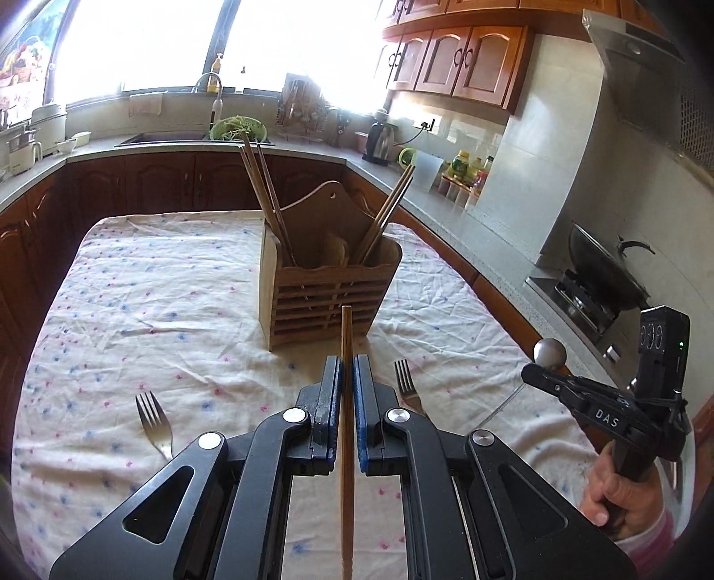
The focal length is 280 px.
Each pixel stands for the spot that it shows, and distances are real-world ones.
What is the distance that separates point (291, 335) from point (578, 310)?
731 millimetres

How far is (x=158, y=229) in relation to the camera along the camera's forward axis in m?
0.449

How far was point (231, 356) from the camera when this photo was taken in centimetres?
29.4

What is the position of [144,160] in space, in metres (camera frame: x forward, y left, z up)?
(0.875, 0.880, 0.585)

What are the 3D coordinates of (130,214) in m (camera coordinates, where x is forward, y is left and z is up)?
(0.994, 1.025, 0.378)

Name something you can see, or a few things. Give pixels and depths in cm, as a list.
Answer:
- holder [328,272]: 27.9 cm
- chopstick [347,446]: 10.9 cm

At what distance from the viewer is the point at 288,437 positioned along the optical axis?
0.215 ft

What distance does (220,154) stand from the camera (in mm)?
1022

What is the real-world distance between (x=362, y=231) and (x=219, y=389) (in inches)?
9.89

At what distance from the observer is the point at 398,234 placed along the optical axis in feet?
2.261

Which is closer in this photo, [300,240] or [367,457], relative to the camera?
[367,457]

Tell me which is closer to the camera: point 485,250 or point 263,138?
point 485,250

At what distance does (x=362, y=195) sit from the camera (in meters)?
1.135

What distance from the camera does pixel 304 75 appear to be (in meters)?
1.236

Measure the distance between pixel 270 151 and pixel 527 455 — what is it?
4.394 ft

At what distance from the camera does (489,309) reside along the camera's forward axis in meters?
0.593

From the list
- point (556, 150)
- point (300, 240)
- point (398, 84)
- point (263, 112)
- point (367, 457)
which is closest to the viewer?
point (367, 457)

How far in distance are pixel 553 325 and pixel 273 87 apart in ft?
6.405
